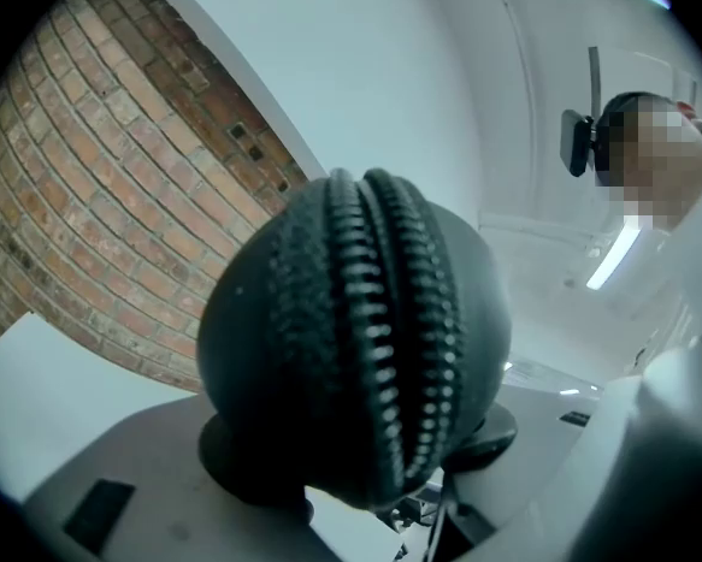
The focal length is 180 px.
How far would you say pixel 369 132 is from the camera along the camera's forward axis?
442 mm

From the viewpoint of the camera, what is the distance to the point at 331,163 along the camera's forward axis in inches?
15.85

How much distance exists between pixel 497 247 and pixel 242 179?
8.083ft

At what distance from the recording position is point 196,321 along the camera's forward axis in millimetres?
401

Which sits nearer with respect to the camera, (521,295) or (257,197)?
(257,197)

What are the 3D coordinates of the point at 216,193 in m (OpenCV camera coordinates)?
(-0.329, -0.213, 0.362)

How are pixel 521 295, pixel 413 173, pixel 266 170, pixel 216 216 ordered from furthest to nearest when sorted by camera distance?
pixel 521 295
pixel 413 173
pixel 266 170
pixel 216 216

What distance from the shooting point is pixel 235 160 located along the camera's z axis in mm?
366

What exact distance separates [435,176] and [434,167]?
0.04m

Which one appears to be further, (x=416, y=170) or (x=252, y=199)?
(x=416, y=170)

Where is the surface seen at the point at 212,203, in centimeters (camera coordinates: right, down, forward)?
(-33.7, -18.7, 36.5)

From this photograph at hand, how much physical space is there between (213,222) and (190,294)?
0.19m

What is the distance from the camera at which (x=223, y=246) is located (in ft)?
1.35

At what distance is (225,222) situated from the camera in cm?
40.0

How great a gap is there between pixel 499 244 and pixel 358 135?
216.0 centimetres

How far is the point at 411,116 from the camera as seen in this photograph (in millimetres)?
535

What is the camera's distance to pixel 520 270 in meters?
1.78

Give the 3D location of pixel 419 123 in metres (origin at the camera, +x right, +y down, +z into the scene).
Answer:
(0.275, -0.648, 0.577)

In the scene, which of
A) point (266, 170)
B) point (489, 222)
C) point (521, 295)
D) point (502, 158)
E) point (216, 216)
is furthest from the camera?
point (521, 295)

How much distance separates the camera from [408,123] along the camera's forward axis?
0.54m

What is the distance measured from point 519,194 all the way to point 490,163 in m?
0.43

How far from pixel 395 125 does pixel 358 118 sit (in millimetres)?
183
